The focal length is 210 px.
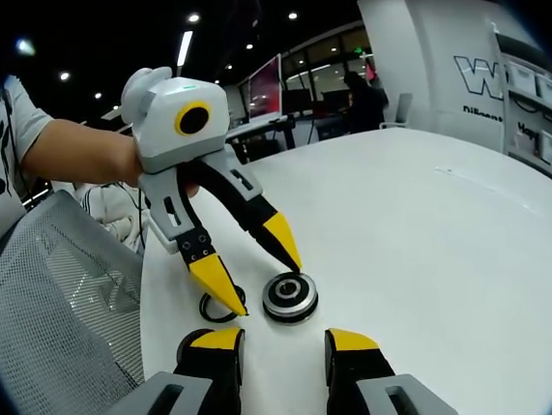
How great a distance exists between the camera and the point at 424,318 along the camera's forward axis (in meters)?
0.106

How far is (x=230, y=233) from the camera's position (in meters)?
0.272

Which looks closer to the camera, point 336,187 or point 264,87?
point 336,187

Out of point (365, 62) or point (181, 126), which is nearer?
point (181, 126)

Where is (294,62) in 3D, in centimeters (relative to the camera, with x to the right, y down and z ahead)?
(33.8, -304.0, 346.2)

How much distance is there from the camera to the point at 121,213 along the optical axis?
2.394ft

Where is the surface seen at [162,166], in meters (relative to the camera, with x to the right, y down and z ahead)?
(-0.090, -0.034, 0.143)

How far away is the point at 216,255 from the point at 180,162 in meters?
0.083

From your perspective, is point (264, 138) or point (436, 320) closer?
point (436, 320)

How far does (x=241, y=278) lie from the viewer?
0.193 m

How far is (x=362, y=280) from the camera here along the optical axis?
0.158 m

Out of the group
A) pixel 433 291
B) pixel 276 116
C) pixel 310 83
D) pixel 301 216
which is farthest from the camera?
pixel 310 83

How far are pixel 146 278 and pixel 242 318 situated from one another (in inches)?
6.42

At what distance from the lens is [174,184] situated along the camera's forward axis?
146 millimetres

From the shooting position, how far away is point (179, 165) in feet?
0.521

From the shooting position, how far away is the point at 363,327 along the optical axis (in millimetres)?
119

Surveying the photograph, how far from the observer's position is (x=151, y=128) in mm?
114

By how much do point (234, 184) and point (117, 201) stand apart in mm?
883

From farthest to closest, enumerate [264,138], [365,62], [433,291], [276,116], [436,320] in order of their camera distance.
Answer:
[264,138] > [365,62] > [276,116] > [433,291] > [436,320]

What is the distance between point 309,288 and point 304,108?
2742mm

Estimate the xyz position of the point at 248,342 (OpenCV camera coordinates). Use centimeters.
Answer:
(-2.1, 10.0, 12.7)

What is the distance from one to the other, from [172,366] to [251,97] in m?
0.977

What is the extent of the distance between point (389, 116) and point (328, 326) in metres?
2.407
